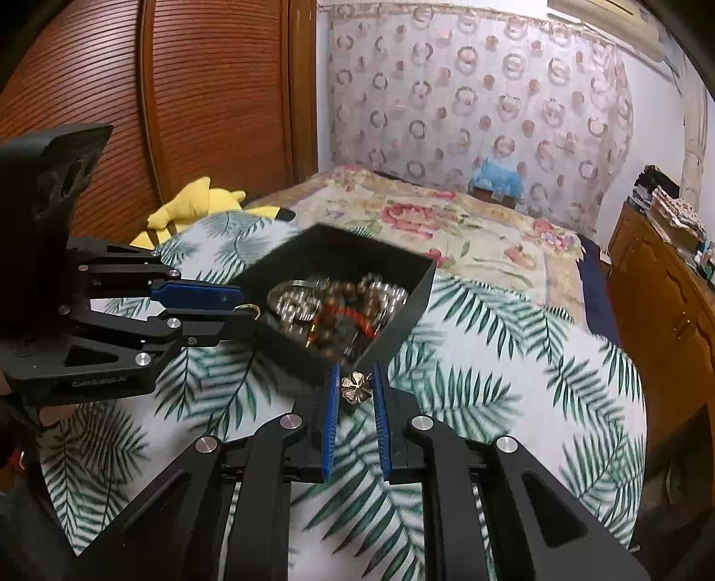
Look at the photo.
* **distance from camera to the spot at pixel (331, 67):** 63.6 inches
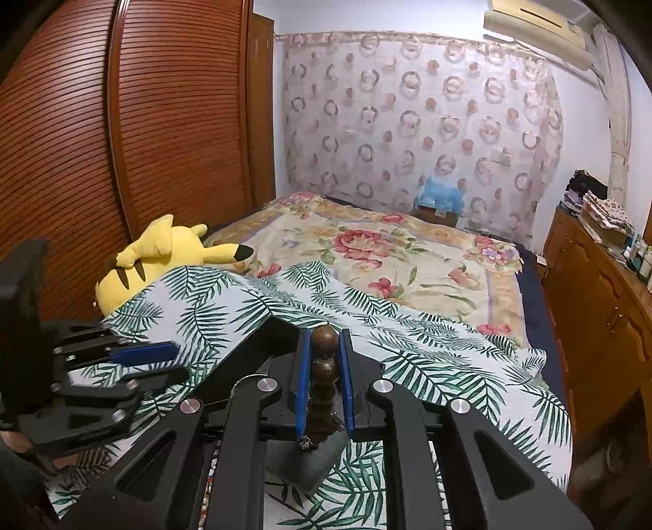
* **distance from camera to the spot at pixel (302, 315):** 13.1 inches
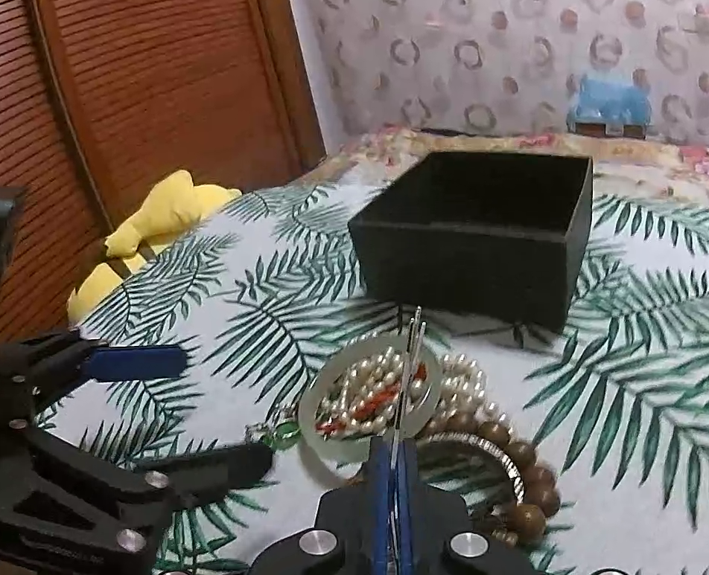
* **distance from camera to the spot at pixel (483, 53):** 74.0 inches
